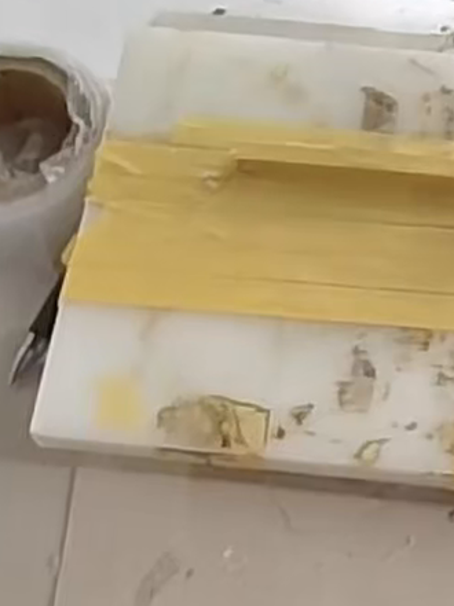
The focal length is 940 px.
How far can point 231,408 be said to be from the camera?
0.366m

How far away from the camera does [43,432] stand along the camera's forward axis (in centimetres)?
37.0

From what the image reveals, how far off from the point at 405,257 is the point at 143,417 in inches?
4.83

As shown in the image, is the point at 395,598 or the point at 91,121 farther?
the point at 91,121

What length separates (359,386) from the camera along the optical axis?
1.205 ft

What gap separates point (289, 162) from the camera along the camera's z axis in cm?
39.8

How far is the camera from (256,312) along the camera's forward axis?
38.3 centimetres

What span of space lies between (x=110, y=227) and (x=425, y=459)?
0.520 feet

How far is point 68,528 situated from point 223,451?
91mm

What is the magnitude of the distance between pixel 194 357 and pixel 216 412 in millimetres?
25

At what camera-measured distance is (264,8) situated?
1.702ft

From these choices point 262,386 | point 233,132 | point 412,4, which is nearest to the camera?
point 262,386

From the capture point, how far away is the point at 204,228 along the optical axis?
15.56 inches

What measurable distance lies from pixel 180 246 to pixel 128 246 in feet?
0.071

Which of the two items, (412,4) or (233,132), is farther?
(412,4)

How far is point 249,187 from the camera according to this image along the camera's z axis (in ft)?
1.311

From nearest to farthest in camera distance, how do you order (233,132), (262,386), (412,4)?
(262,386)
(233,132)
(412,4)

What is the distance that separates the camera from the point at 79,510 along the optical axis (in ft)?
1.358

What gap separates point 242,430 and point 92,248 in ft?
0.326

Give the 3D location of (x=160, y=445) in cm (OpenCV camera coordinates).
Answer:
(-2.4, 5.3, 36.5)

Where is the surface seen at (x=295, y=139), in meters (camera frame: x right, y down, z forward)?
(0.030, -0.072, 0.407)

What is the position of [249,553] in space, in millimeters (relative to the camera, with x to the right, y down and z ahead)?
(10, 103, 404)

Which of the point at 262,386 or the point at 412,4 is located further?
the point at 412,4
